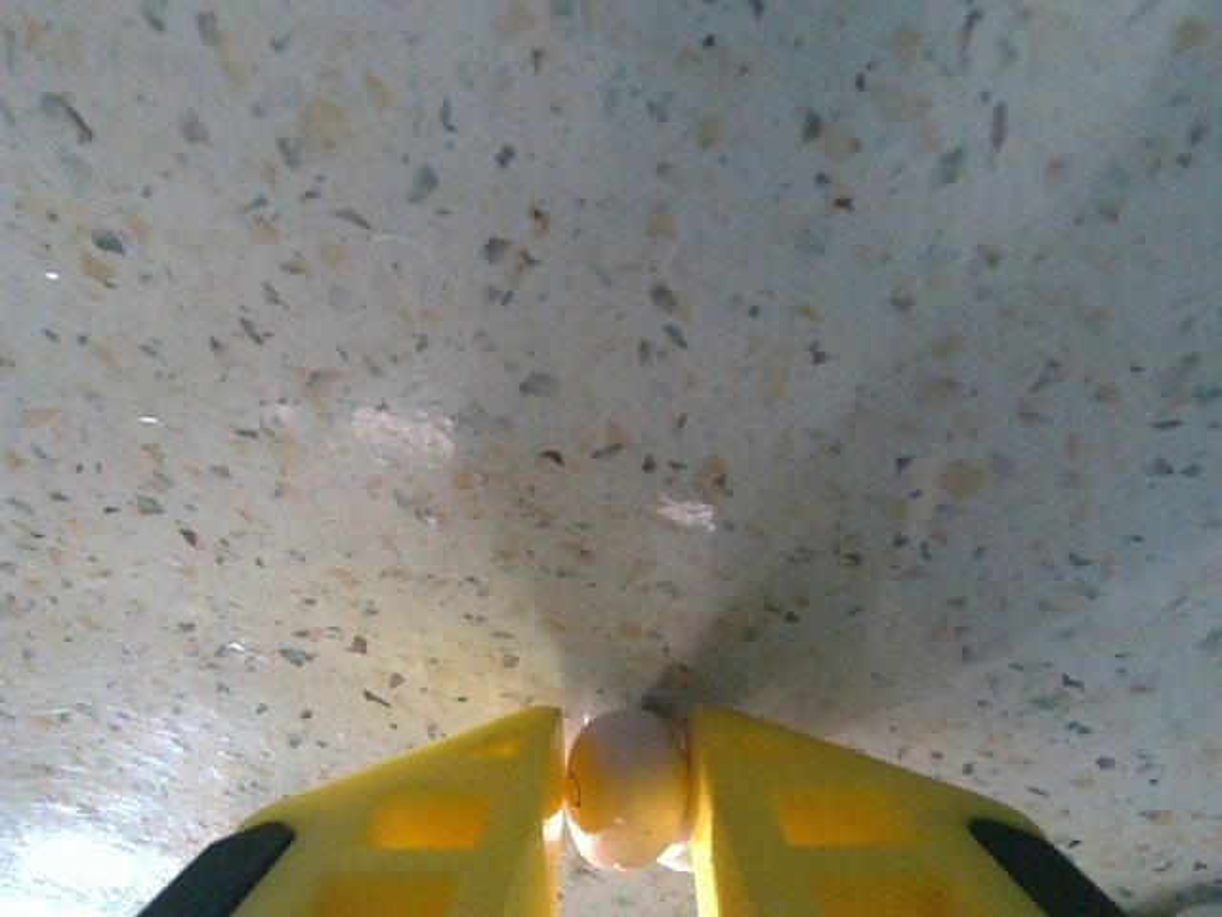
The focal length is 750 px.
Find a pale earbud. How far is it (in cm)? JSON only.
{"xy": [627, 780], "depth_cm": 8.4}
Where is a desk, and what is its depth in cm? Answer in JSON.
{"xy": [573, 289], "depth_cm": 6.7}
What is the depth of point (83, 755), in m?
0.12
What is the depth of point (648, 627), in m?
0.09
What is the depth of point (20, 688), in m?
0.11
